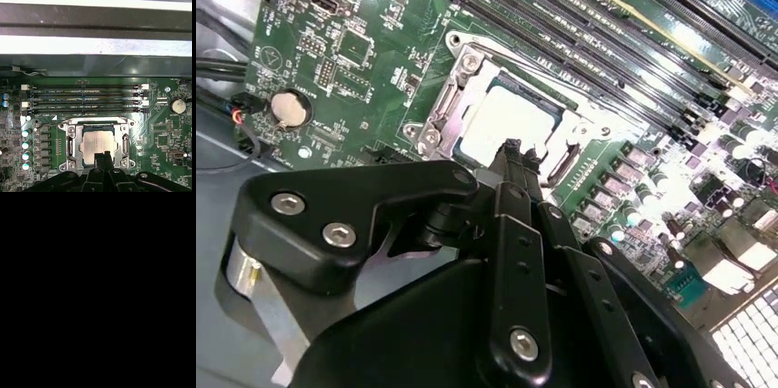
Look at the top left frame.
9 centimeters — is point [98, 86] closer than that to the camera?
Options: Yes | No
No
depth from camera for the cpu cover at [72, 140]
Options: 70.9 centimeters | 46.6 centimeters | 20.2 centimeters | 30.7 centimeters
20.2 centimeters
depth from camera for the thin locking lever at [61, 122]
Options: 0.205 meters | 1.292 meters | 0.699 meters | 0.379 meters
0.205 meters
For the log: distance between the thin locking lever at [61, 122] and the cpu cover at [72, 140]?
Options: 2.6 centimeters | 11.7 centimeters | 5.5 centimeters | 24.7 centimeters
2.6 centimeters
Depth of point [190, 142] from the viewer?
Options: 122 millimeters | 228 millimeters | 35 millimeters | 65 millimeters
228 millimeters
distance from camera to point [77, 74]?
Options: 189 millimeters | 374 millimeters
189 millimeters
